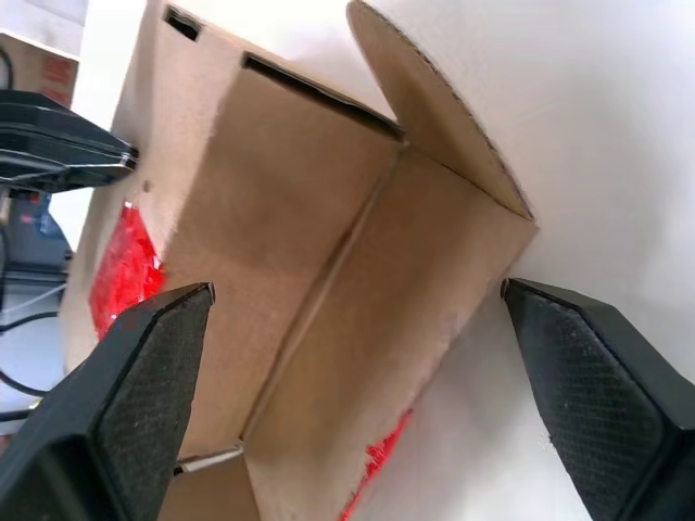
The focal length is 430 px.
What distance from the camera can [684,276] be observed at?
7.7 cm

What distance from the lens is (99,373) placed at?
60 millimetres

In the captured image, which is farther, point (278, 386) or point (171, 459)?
point (278, 386)

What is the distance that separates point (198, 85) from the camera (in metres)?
0.100

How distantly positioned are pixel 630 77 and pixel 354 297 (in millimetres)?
85

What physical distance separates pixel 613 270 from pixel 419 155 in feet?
0.182

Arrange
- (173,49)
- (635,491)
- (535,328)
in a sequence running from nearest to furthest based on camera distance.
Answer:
(635,491)
(535,328)
(173,49)

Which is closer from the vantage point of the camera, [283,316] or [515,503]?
[515,503]

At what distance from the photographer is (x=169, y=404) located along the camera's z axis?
0.242ft

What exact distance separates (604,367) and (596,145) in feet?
0.159

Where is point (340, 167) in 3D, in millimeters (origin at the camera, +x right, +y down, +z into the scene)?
(0, -25, 117)

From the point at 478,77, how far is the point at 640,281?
0.196 feet

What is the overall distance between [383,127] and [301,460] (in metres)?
0.104

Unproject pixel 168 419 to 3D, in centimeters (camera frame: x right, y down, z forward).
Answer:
(-3.0, 2.7, 7.3)

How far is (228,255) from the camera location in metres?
0.115

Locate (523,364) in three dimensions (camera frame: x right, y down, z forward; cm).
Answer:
(4.0, 2.2, 9.2)

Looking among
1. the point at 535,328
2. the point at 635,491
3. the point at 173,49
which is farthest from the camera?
the point at 173,49

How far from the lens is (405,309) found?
111 millimetres

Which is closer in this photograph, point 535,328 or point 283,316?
point 535,328

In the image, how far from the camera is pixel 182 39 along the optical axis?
4.37 inches

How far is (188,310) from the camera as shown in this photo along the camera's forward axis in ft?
0.279

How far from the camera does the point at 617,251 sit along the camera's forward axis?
3.36 inches
